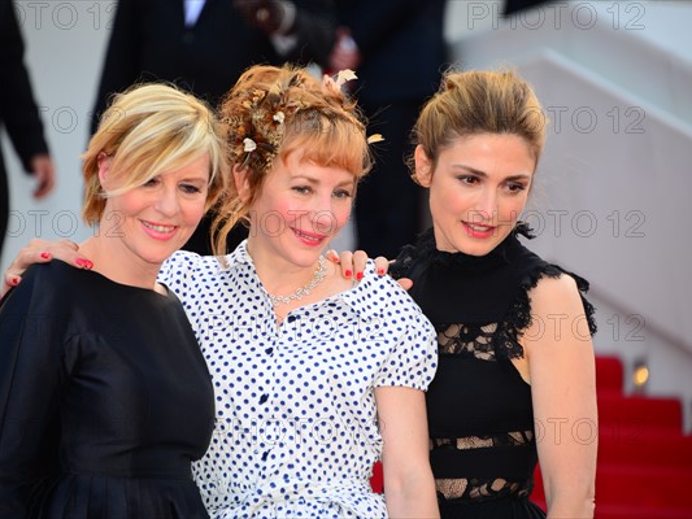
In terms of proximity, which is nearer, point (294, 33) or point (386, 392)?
point (386, 392)

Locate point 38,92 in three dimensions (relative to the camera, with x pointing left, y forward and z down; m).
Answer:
(2.02, 16.87, -1.09)

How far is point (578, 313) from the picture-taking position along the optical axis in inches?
238

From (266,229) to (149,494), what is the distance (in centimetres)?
92

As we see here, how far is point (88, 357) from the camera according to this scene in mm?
5435

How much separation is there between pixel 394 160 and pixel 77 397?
5182 millimetres

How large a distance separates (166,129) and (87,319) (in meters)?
0.45

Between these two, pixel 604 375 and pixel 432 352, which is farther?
pixel 604 375

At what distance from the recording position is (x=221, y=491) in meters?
5.93

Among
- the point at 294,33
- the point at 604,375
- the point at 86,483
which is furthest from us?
the point at 604,375

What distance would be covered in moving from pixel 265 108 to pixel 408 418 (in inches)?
33.2

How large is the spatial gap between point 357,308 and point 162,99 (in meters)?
0.74

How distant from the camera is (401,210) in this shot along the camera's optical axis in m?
10.7

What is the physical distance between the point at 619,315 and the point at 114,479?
5.72 meters

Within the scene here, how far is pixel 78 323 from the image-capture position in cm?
544

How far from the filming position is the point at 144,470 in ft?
18.1

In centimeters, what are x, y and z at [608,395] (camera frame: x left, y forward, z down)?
(-104, 1023, 54)

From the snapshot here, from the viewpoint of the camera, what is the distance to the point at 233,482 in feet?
19.3

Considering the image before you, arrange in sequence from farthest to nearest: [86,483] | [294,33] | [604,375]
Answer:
[604,375] > [294,33] > [86,483]

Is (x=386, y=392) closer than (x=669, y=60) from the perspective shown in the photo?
Yes

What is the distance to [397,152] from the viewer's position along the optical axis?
1044cm

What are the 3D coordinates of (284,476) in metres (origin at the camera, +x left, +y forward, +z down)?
(0.14, 5.81, 0.49)

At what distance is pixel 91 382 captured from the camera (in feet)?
17.8
